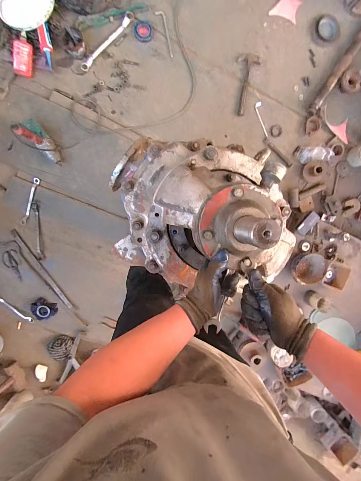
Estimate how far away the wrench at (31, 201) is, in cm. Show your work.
Edge pixels: (37, 177), (24, 225)
Real size across the line of sight ≈ 26.5 cm
Size in pixels = √((37 - 24)² + (225 - 177)²) = 50 px
Focal length ≈ 230 px
Distance from the camera = focal length · real size / size in pixels = 230 · 26.5 / 50 = 121.9 cm
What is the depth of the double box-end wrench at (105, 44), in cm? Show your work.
Edge pixels: (132, 13), (82, 70)
Real size across the line of sight ≈ 40.5 cm
Size in pixels = √((132 - 82)² + (70 - 13)²) = 76 px
Distance from the camera = focal length · real size / size in pixels = 230 · 40.5 / 76 = 122.6 cm
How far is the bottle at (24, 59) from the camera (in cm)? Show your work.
Edge pixels: (22, 36), (22, 77)
Real size across the line of sight ≈ 20.5 cm
Size in pixels = 77 - 36 = 41 px
Distance from the camera = focal length · real size / size in pixels = 230 · 20.5 / 41 = 115.0 cm
